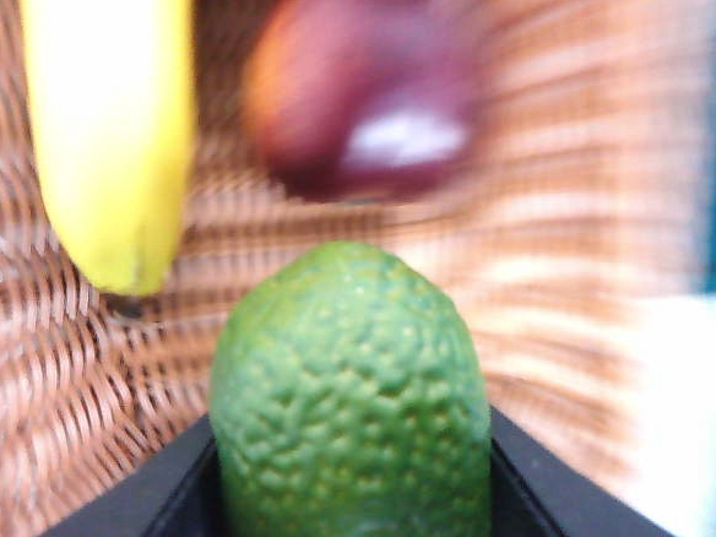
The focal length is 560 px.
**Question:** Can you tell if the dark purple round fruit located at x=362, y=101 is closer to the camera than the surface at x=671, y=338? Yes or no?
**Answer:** yes

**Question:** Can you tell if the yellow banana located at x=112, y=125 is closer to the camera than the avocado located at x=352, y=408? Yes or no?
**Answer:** no

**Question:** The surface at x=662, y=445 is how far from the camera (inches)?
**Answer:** 9.7

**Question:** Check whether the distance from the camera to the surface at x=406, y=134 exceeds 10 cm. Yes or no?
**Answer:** yes

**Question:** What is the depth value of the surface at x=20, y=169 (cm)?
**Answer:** 14.9

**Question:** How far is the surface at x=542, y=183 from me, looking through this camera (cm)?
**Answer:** 17.7

